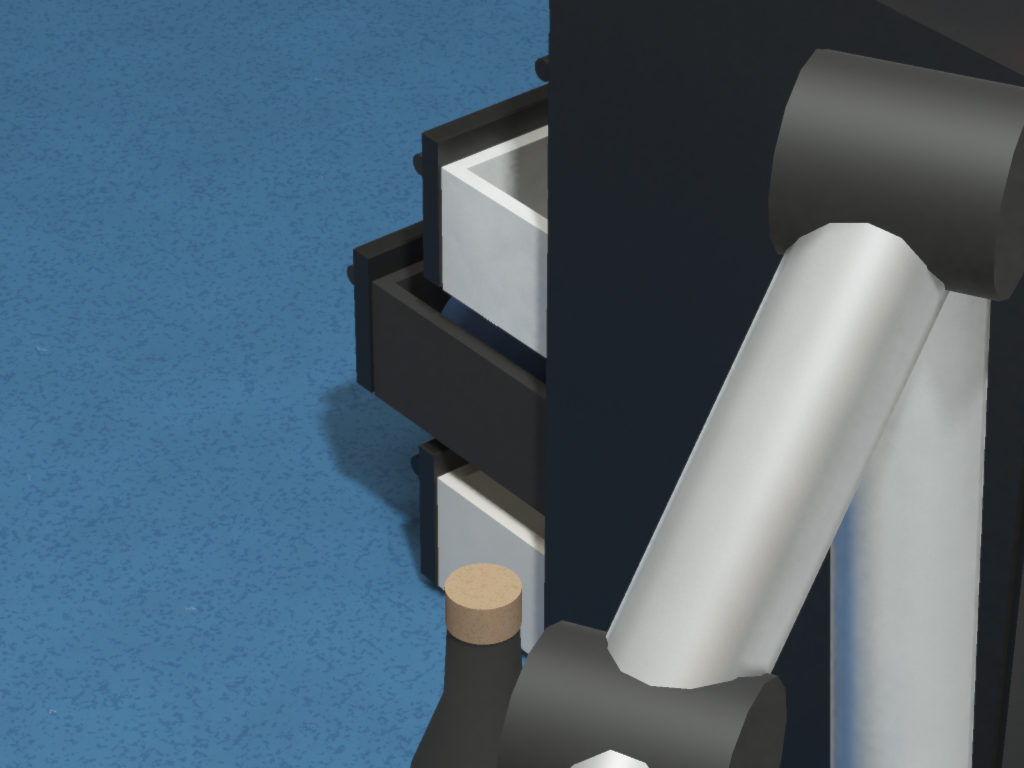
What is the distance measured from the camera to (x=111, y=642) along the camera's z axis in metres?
1.672

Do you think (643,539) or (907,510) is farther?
(643,539)

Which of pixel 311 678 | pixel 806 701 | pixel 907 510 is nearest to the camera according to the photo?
pixel 907 510

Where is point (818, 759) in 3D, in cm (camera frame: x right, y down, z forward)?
(13.2, 16.2, 147.2)

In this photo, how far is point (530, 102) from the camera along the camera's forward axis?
1585 mm

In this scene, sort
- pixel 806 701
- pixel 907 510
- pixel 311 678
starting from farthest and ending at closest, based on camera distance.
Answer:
pixel 311 678 > pixel 806 701 > pixel 907 510

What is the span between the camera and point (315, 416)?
1.837m

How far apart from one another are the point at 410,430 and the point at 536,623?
0.218m

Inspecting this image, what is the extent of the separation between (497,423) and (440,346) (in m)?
0.048

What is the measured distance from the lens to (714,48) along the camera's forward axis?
4.443ft

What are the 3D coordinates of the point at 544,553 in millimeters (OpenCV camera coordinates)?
(15, 80, 1613)

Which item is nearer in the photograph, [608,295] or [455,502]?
[608,295]

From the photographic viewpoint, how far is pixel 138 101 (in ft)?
6.986

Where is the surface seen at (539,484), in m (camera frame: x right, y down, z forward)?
(0.013, 0.047, 1.593)

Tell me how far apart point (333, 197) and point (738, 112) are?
70.3 cm

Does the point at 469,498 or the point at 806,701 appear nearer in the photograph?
the point at 806,701

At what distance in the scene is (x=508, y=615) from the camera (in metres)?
1.320

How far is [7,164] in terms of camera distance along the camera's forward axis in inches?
81.24

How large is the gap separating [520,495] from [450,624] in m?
0.287

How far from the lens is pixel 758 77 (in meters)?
1.339

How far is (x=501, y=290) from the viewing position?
156.0 centimetres

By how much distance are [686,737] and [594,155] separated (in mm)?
576

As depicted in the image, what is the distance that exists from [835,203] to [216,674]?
79.8 centimetres
